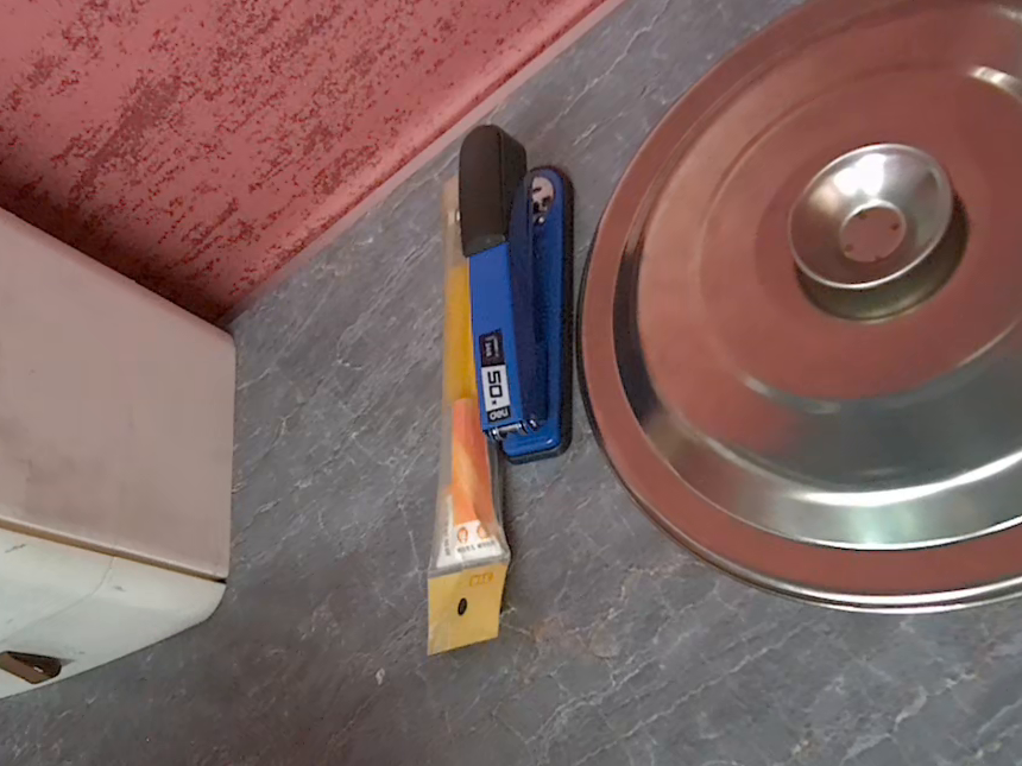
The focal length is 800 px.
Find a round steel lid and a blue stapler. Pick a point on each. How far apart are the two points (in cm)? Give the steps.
Round steel lid: pixel (970, 260), depth ≈ 28.7 cm
Blue stapler: pixel (511, 206), depth ≈ 38.1 cm
Gap across the image ≈ 16.8 cm
Depth gap = 38.1 - 28.7 = 9.4 cm
Total distance = √(gap across the image² + depth gap²) = √(16.8² + 9.4²) = 19.3 cm
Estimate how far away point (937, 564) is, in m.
0.275
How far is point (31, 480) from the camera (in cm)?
40.5
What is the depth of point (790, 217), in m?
0.317
